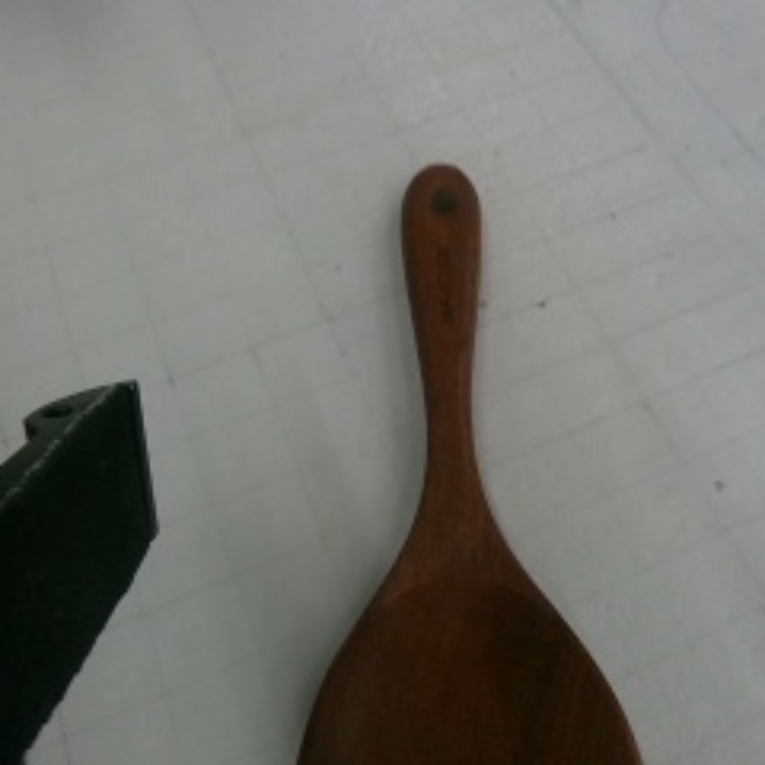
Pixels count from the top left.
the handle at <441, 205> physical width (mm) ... 17
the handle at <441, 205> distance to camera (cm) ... 20.3
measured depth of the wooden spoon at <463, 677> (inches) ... 6.1
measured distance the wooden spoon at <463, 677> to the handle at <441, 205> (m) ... 0.127
